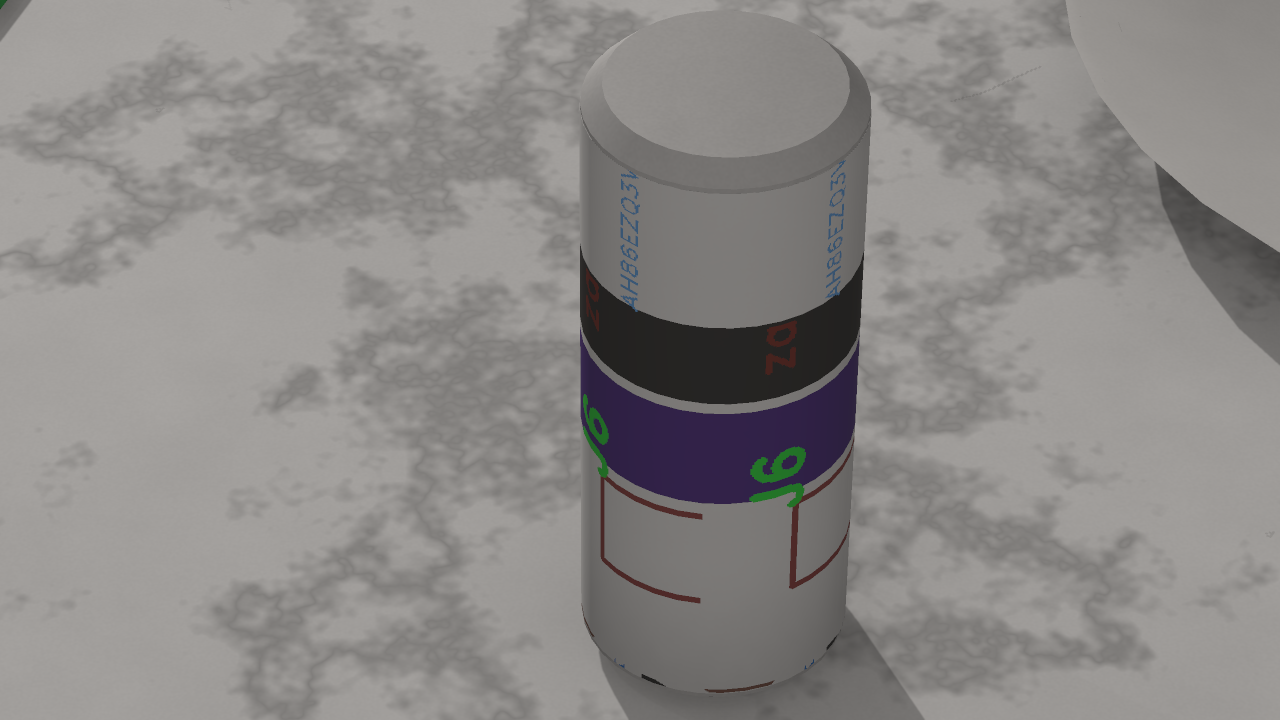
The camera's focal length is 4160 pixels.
How far back from the lens is the can at <719, 347>? Approximately 75.9 centimetres
How far back from the lens is the point at <566, 346>? Approximately 90.4 centimetres
How far back from the lens is the point at <1123, 68>? Approximately 95.5 centimetres
How far back from the lens is the point at <954, 434>? Approximately 88.3 centimetres
